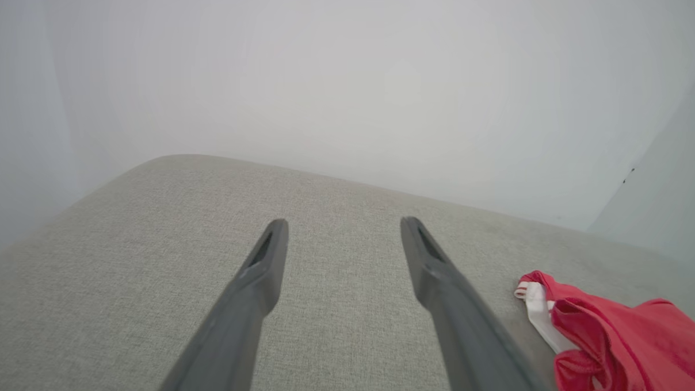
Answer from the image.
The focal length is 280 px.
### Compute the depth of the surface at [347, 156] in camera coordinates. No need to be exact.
It's about 65 cm away.

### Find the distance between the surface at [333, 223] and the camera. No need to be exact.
Roughly 36 cm.

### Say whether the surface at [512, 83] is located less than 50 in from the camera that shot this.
Yes.

